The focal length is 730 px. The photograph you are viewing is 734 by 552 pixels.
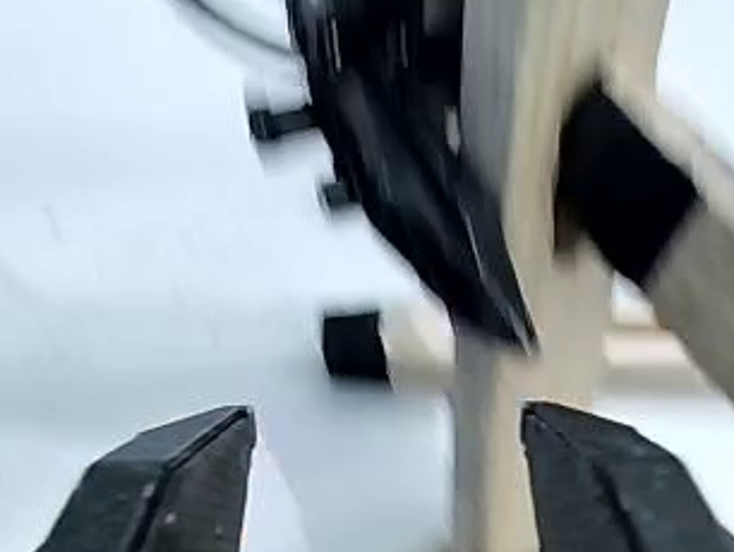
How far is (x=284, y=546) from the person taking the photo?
0.780 feet

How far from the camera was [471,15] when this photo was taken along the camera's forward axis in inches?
5.43

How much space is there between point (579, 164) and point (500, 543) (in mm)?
113

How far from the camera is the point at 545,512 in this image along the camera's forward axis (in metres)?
0.09

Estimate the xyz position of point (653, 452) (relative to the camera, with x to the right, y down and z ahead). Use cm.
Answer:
(3.0, 1.8, 7.4)

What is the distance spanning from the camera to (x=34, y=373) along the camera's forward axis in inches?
11.49

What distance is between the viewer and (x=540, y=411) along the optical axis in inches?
3.70

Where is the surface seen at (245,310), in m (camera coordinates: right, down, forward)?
(-0.051, 0.015, 0.313)

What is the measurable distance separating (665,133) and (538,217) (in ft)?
0.09

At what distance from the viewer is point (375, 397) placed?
0.28 metres

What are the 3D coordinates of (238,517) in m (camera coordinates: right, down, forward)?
(-0.016, 0.031, 0.090)

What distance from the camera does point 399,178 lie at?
0.490 ft

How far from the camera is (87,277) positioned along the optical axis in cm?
32.9

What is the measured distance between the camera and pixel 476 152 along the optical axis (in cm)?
14.6
